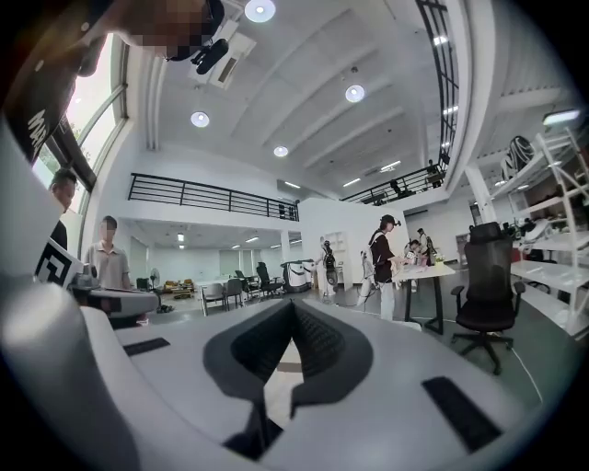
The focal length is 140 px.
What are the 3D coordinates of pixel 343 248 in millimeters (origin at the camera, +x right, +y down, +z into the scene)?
(1575, 555, 4359)

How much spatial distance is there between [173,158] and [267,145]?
12.093ft

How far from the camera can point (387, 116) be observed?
3699 mm

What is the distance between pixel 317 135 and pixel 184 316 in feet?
24.57

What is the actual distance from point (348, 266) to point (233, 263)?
6.67 metres

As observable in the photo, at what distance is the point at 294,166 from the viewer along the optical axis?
659.0cm

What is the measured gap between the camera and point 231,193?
4384mm

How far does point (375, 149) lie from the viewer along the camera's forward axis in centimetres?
544.5

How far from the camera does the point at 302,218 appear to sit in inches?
232.80

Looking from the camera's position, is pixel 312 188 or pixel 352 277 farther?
pixel 312 188

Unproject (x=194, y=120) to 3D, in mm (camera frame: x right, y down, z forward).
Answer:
(-2687, -2988, 2598)

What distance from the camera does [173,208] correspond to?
3.07 m

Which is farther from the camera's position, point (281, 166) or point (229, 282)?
point (281, 166)

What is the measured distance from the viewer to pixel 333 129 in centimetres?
464.3

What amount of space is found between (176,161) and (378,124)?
24.616 feet

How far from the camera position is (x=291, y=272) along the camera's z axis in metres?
4.44

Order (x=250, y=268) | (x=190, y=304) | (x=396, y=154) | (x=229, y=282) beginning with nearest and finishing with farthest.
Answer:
(x=229, y=282) < (x=190, y=304) < (x=396, y=154) < (x=250, y=268)

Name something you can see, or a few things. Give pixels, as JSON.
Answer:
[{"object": "black office chair", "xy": [487, 277]}]
